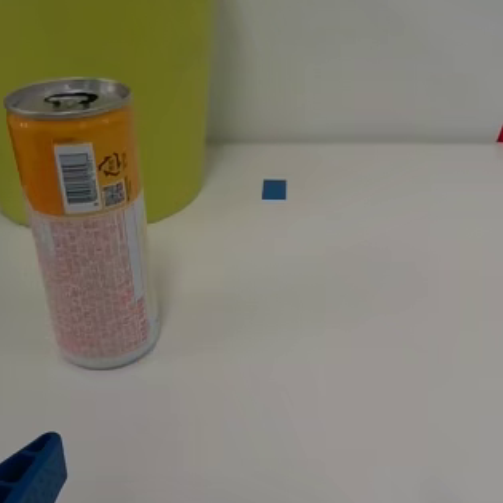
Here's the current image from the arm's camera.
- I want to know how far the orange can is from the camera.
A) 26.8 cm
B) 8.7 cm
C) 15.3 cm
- A) 26.8 cm
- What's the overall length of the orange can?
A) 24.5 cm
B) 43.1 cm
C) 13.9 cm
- C) 13.9 cm
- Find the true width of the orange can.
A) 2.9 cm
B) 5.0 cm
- B) 5.0 cm
